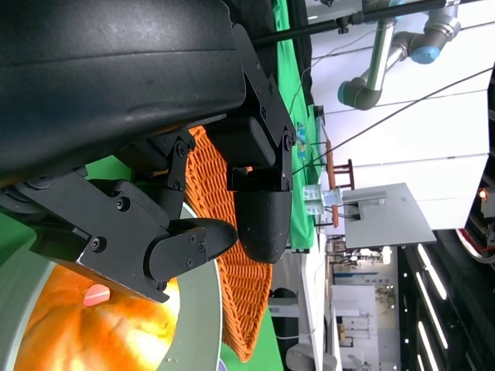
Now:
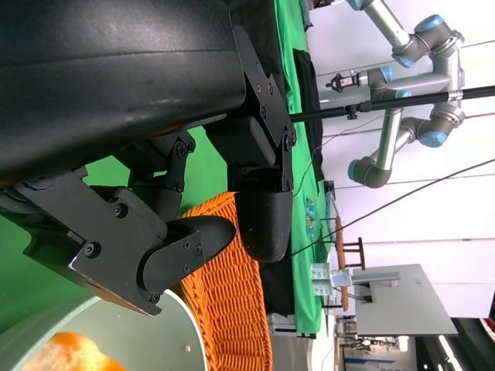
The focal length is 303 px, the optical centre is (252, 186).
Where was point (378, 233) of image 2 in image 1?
[367, 154]
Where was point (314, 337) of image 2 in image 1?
[307, 251]
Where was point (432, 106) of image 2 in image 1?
[427, 17]
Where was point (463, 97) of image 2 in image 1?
[461, 2]
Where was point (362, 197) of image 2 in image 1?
[351, 119]
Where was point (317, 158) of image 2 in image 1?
[306, 80]
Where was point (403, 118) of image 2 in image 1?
[396, 33]
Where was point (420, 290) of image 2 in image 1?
[405, 206]
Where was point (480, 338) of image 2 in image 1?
[455, 246]
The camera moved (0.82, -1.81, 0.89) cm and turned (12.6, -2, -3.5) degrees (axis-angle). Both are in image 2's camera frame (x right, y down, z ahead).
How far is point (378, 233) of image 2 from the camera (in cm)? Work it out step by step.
In image 1: (367, 154)
Lens distortion: small
With the camera's turn undone = (367, 154) rotated by (-12.6, 2, 3.5) degrees = (379, 228)
Shift in y = 228 - 233 = -5 px, too small to triangulate
Depth by eye ~ 194.7 cm
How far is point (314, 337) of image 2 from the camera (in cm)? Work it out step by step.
In image 1: (307, 251)
Lens distortion: small
With the camera's turn undone = (307, 251) rotated by (-12.6, 2, 3.5) degrees = (316, 330)
Shift in y = 330 - 337 = -7 px, too small to triangulate
Depth by eye ~ 94.1 cm
